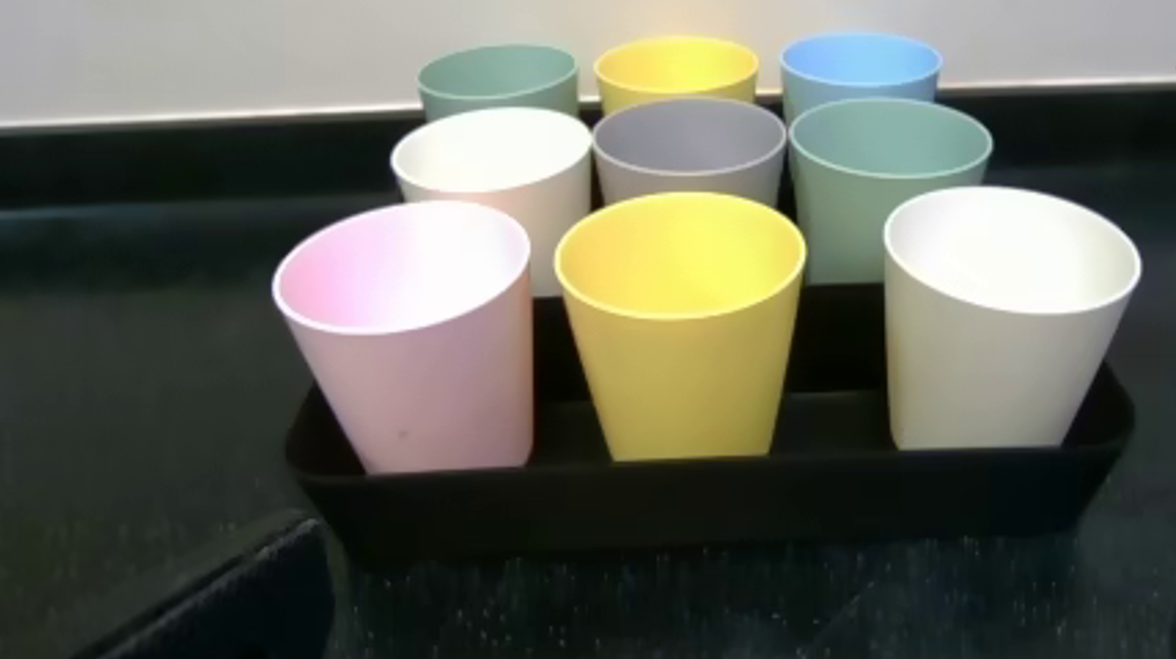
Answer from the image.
Input: Is the cups more than 0.03 metres wide, edge to edge?
(a) Yes
(b) No
Output: a
Input: How much distance separates the camera from the cups?
(a) 0.109 metres
(b) 0.050 metres
(c) 0.238 metres
Output: c
Input: How far does the tray lie from the point of view of this shot?
(a) 0.408 metres
(b) 0.271 metres
(c) 0.615 metres
(d) 0.179 metres
Output: b
